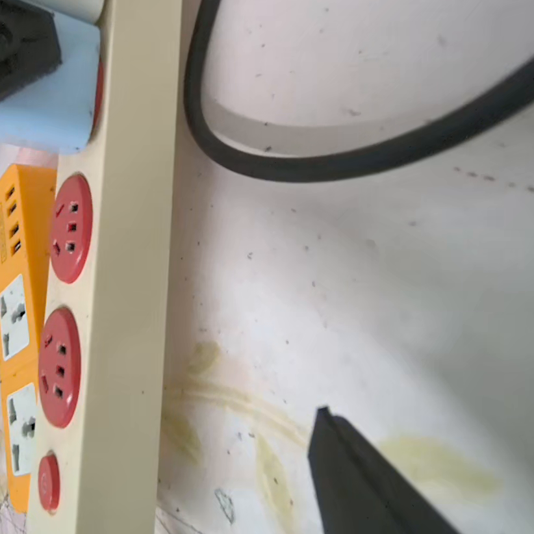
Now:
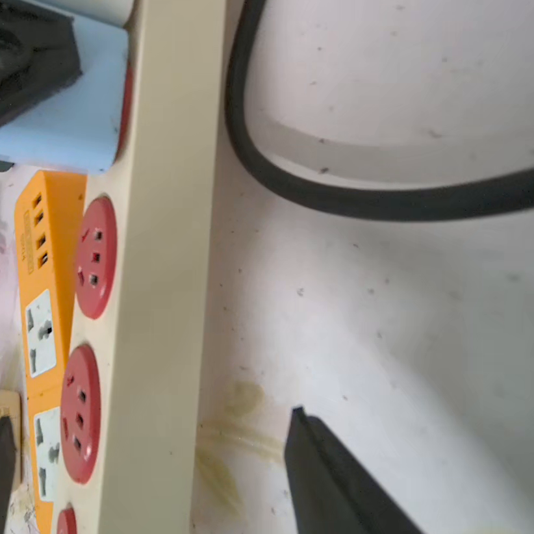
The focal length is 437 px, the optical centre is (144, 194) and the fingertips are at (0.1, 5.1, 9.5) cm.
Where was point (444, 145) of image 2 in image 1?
[360, 121]
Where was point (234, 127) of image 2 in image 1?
[192, 113]
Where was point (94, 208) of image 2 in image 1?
[69, 185]
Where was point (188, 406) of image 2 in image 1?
[156, 363]
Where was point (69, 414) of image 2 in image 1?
[48, 370]
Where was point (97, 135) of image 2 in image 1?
[74, 117]
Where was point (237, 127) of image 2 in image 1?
[194, 113]
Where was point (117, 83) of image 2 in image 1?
[92, 72]
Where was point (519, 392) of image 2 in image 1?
[419, 316]
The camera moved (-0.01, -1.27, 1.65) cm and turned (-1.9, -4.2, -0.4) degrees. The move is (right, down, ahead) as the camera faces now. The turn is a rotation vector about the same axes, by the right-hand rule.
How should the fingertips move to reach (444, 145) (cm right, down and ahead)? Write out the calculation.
Same point in image 1: (360, 121)
Lens distortion: small, but non-square pixels can throw off triangulation
Depth by eye ~ 10.7 cm
Right of the camera = (x - centre x) * depth / focal length = (444 - 144) * 10.7 / 437 = 7.3 cm
Down from the camera = (y - centre y) * depth / focal length = (145 - 194) * 10.7 / 437 = -1.2 cm
Offset = (right, down, depth) - fingertips = (7.3, -1.2, 10.7) - (0.1, 5.1, 9.5) = (7.2, -6.3, 1.2) cm
Between the fingers? no
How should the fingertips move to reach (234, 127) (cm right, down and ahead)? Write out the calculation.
Same point in image 1: (192, 113)
Lens distortion: small, but non-square pixels can throw off triangulation
Depth by eye ~ 15.5 cm
Right of the camera ~ 3.2 cm
Down from the camera ~ -2.2 cm
Offset = (right, down, depth) - fingertips = (3.2, -2.2, 15.5) - (0.1, 5.1, 9.5) = (3.1, -7.3, 6.0) cm
Between the fingers? no
